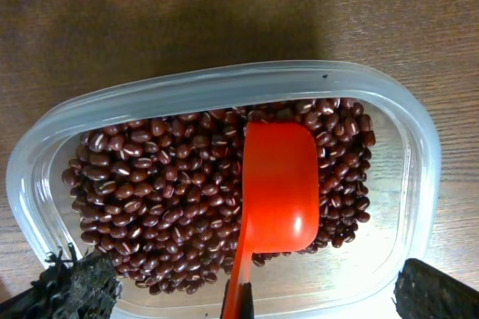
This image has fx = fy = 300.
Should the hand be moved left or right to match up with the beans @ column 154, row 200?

Left.

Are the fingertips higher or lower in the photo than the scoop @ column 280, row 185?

The fingertips are lower in the photo.

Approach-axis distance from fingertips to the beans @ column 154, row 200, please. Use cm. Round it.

Looks like 4 cm.

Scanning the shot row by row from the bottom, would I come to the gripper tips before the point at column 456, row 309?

No.

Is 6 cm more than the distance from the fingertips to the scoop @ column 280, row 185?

yes

